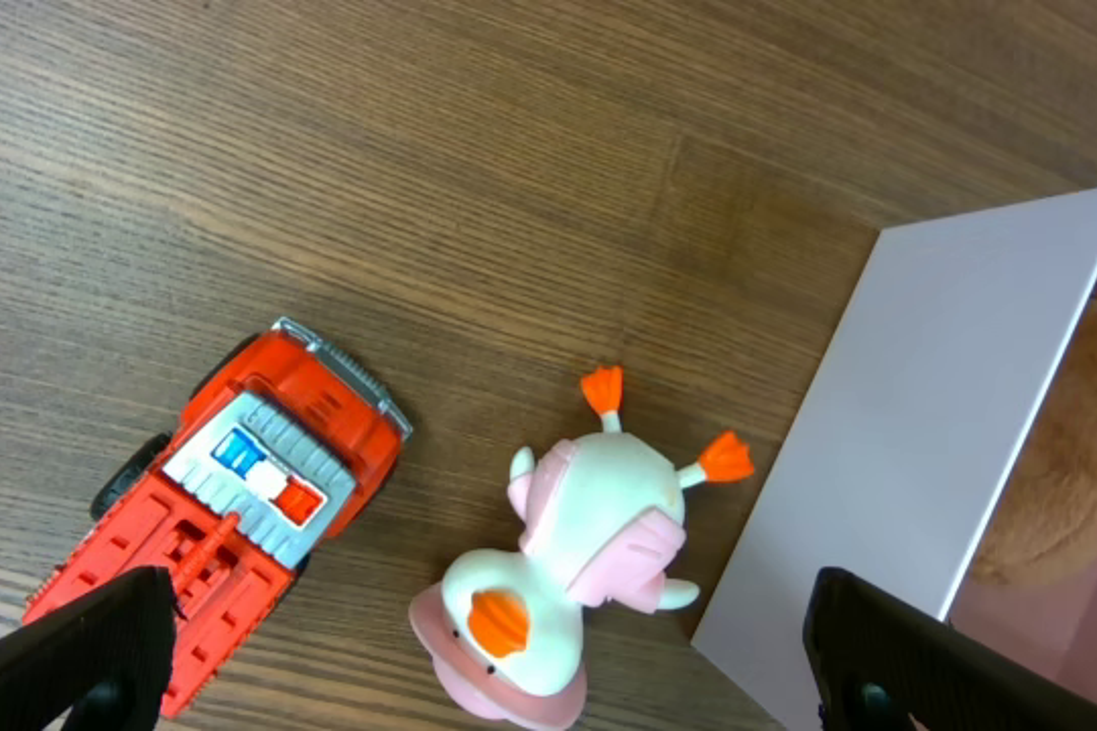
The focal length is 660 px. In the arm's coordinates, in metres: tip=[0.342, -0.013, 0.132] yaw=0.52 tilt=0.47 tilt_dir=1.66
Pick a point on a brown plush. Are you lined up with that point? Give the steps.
Brown plush: pixel (1087, 407)
Where the gripper would land: (407, 449)
Offset right in the picture ≈ 0.212 m
Offset up in the picture ≈ 0.020 m
Picture right, in the arm's axes = (cos(yaw), sin(yaw)) = (cos(0.52), sin(0.52)) = (0.868, 0.497)
Picture up, in the arm's axes = (-sin(yaw), cos(yaw)) = (-0.497, 0.868)
Move = offset right · picture right + offset up · picture up = 0.212 · (0.868, 0.497) + 0.020 · (-0.497, 0.868) = (0.174, 0.123) m
Goal = tip + move = (0.342, -0.013) + (0.174, 0.123) = (0.516, 0.110) m
Length of the move = √(0.174² + 0.123²) = 0.213 m
Lined up (within 0.02 m)? 0.213 ≥ 0.02, so no
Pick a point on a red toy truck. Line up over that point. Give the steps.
Red toy truck: pixel (246, 486)
Where the gripper would land: (407, 449)
Offset right in the picture ≈ -0.045 m
Offset up in the picture ≈ 0.003 m
Picture right, in the arm's axes = (cos(yaw), sin(yaw)) = (cos(0.52), sin(0.52)) = (0.868, 0.497)
Picture up, in the arm's axes = (-sin(yaw), cos(yaw)) = (-0.497, 0.868)
Move = offset right · picture right + offset up · picture up = -0.045 · (0.868, 0.497) + 0.003 · (-0.497, 0.868) = (-0.041, -0.020) m
Goal = tip + move = (0.342, -0.013) + (-0.041, -0.020) = (0.301, -0.033) m
Length of the move = √((-0.041)² + (-0.020)²) = 0.046 m
Lined up before moving (within 0.02 m)? 0.046 ≥ 0.02, so no
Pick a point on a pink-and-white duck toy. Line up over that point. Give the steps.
Pink-and-white duck toy: pixel (596, 498)
Where the gripper would land: (407, 449)
Offset right in the picture ≈ 0.056 m
Offset up in the picture ≈ -0.010 m
Picture right, in the arm's axes = (cos(yaw), sin(yaw)) = (cos(0.52), sin(0.52)) = (0.868, 0.497)
Picture up, in the arm's axes = (-sin(yaw), cos(yaw)) = (-0.497, 0.868)
Move = offset right · picture right + offset up · picture up = 0.056 · (0.868, 0.497) + (-0.010) · (-0.497, 0.868) = (0.054, 0.019) m
Goal = tip + move = (0.342, -0.013) + (0.054, 0.019) = (0.396, 0.006) m
Length of the move = √(0.054² + 0.019²) = 0.057 m
Lined up before moving (within 0.02 m)? 0.057 ≥ 0.02, so no
